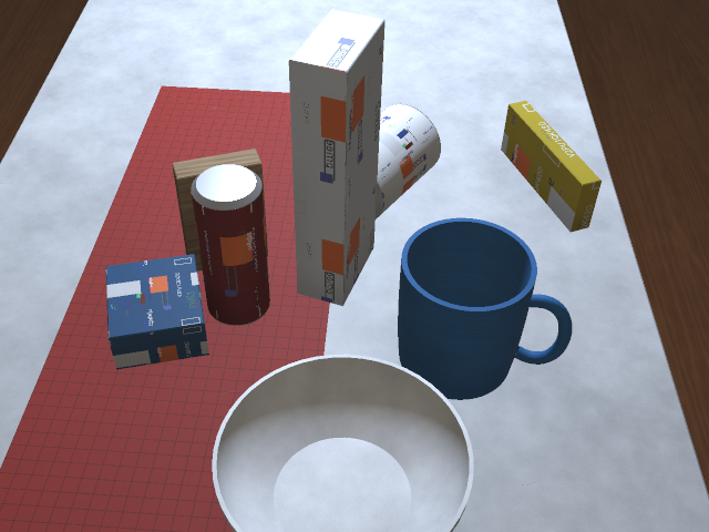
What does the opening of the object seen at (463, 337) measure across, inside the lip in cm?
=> Around 9 cm
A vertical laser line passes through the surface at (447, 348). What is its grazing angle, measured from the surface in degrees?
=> Around 1°
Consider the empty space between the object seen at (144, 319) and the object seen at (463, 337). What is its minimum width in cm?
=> Around 15 cm
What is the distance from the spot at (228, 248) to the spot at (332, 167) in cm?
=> Around 10 cm
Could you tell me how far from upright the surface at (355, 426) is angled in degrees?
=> Around 56°
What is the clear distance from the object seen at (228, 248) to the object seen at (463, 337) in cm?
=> Around 11 cm
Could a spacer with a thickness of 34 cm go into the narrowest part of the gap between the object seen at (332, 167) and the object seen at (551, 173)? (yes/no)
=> No
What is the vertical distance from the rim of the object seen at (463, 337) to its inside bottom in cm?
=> Around 10 cm
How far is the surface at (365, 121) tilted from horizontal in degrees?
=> Around 90°
